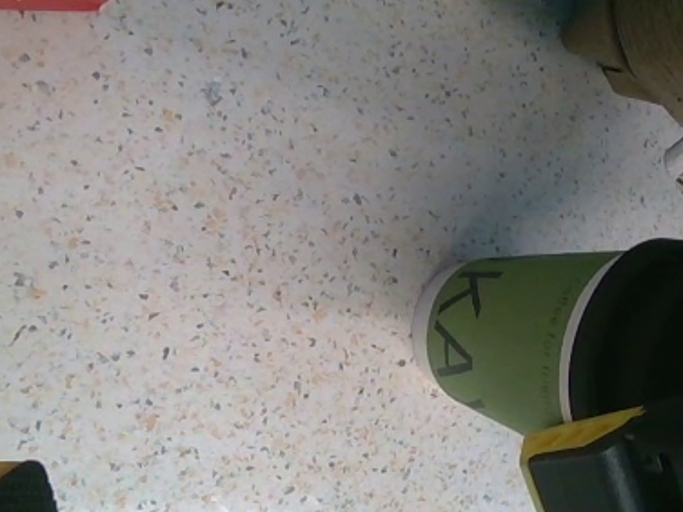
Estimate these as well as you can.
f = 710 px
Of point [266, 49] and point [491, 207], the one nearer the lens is point [266, 49].
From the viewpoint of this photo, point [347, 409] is 0.296 m away.
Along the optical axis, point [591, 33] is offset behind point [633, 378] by 0.112 m.
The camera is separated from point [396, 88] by 0.299 m.
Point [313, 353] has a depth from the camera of 0.285 m.
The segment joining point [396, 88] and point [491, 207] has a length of 0.075 m.
